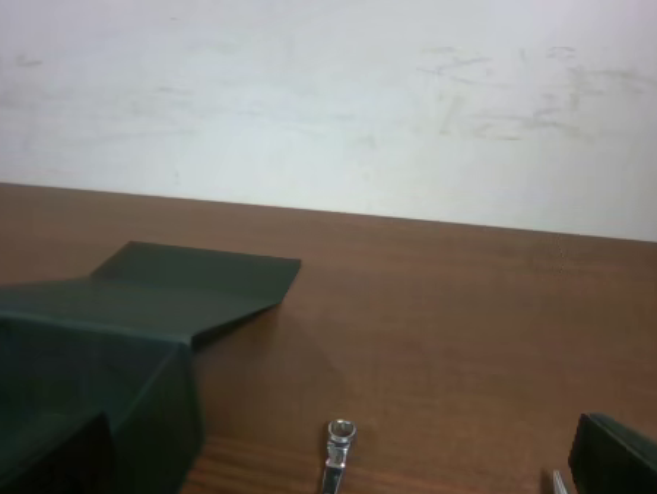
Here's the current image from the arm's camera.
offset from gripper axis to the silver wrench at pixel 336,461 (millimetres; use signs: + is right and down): -4, +166
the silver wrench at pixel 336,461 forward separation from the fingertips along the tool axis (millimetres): 146
